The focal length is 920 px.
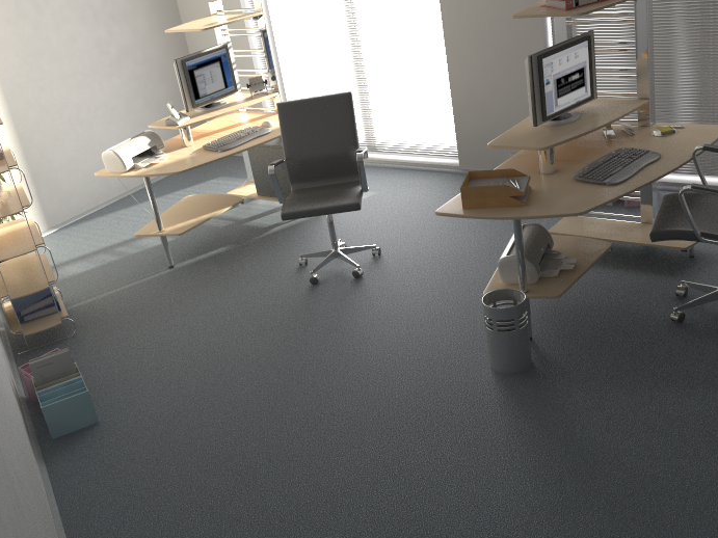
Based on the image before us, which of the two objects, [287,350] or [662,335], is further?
[287,350]

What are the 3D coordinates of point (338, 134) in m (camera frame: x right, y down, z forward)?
(-0.13, -0.85, 5.85)

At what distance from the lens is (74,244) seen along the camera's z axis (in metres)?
7.23

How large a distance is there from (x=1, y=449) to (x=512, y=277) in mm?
2824

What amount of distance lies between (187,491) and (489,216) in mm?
1904

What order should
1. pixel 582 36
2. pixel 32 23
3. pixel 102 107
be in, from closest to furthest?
pixel 582 36, pixel 32 23, pixel 102 107

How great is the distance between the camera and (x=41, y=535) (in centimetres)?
293

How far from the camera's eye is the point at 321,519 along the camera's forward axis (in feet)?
12.3

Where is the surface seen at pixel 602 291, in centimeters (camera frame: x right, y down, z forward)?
(134, 12, 512)

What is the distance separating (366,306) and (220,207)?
1.71 meters

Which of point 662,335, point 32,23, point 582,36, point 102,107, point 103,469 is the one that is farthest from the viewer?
point 102,107

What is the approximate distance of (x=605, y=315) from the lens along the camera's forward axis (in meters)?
4.88

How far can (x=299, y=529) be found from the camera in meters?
3.71

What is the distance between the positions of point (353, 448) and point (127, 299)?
253cm

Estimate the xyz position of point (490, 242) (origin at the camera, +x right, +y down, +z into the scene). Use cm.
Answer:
(85, -17, 595)

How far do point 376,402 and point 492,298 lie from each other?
762 millimetres

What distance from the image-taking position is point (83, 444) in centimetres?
455

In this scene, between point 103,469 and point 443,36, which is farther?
point 443,36

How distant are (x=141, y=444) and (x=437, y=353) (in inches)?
61.8

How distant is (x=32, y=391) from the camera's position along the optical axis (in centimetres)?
499

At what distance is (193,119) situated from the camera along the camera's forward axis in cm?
652

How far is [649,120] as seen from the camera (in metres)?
5.22

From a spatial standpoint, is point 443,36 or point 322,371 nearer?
point 322,371
